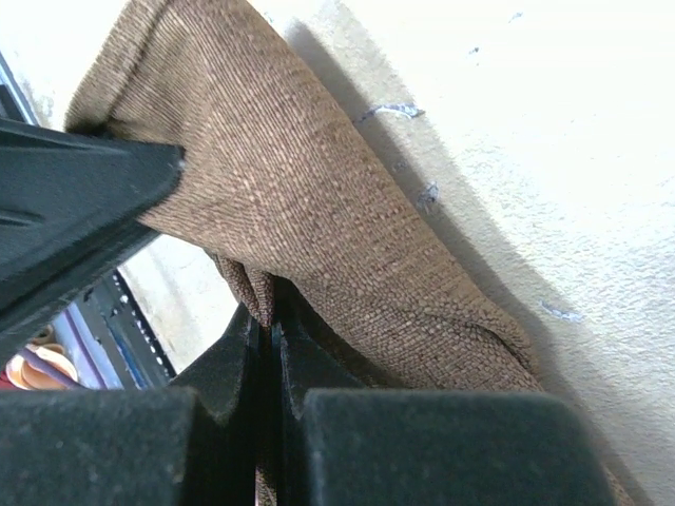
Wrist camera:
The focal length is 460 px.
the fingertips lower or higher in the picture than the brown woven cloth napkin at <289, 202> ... Lower.
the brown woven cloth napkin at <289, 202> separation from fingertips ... 5.8 cm.
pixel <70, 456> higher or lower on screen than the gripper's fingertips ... Lower.
